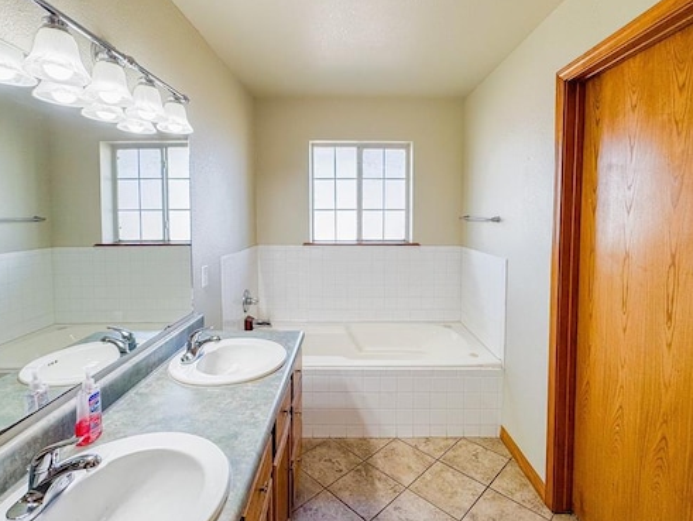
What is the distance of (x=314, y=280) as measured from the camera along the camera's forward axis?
3.31 metres

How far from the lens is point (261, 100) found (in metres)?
3.12

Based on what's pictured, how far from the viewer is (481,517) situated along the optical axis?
1854mm

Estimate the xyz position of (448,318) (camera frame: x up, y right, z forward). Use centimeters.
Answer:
(-51, 93, 331)

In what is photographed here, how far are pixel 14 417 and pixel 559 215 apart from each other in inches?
82.8

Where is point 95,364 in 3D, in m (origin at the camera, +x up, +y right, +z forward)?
(-0.35, -0.85, 1.27)

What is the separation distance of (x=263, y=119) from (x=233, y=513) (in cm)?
299

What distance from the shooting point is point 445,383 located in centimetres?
244

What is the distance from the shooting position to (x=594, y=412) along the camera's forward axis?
167 centimetres

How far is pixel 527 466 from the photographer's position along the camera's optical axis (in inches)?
82.8

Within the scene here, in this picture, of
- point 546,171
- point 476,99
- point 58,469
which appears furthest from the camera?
point 476,99

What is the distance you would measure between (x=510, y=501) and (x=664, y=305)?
4.27 feet

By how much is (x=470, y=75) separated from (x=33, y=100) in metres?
2.57

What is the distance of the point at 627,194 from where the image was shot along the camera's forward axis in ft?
4.57

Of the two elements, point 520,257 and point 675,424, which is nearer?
point 675,424

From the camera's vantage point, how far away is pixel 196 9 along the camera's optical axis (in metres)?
1.70

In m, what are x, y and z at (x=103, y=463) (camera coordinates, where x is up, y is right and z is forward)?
(-0.49, -0.60, 0.94)

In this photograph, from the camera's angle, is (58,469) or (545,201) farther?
(545,201)

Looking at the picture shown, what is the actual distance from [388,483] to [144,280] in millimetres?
1664

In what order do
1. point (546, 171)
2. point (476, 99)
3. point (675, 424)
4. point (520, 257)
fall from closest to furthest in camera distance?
point (675, 424) < point (546, 171) < point (520, 257) < point (476, 99)

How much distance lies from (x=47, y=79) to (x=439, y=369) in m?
2.38

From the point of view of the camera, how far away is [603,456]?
1631 millimetres

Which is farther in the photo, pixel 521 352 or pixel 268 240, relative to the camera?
pixel 268 240
